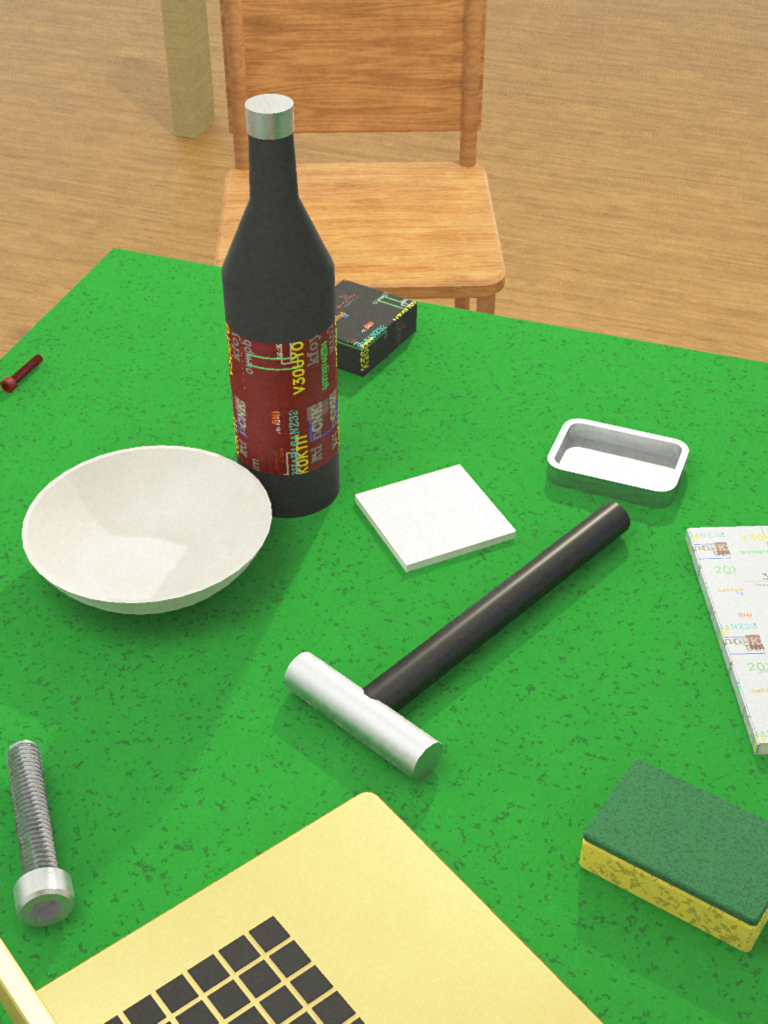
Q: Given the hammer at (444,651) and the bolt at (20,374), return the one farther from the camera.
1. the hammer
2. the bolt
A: 2
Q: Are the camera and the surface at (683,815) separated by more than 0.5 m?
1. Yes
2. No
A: 1
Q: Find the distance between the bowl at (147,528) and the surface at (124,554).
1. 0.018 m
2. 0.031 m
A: 2
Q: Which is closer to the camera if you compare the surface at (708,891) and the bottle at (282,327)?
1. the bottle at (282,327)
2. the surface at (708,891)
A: 2
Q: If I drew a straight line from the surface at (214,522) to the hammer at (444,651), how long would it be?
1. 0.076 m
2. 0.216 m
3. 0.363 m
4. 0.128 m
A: 2
